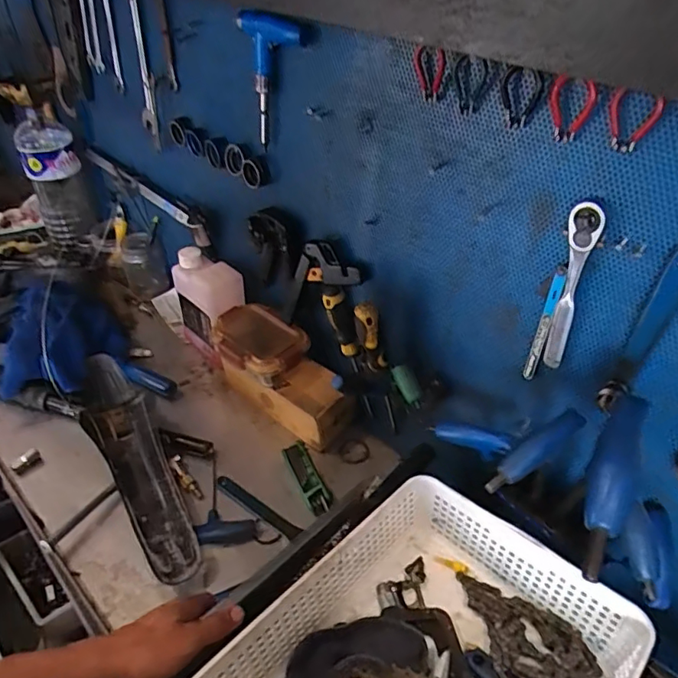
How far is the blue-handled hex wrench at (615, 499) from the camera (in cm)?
38.2
